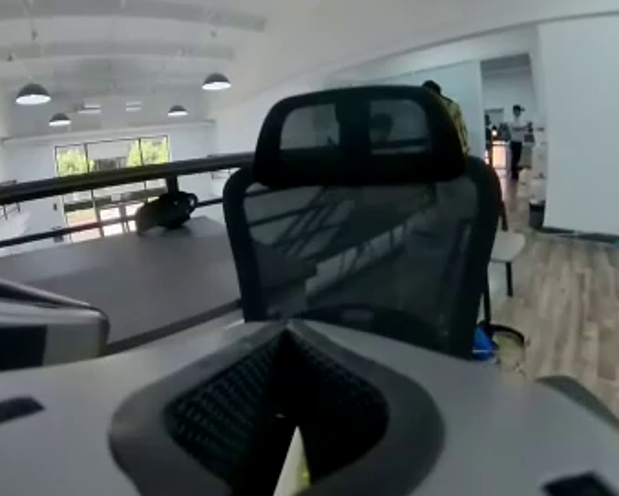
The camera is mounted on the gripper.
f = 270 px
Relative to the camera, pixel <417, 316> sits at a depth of 0.506 meters.
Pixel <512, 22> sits 1.825 meters from the camera.
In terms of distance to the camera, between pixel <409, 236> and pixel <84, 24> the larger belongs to pixel <84, 24>.
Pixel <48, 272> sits 0.660 meters from the camera.
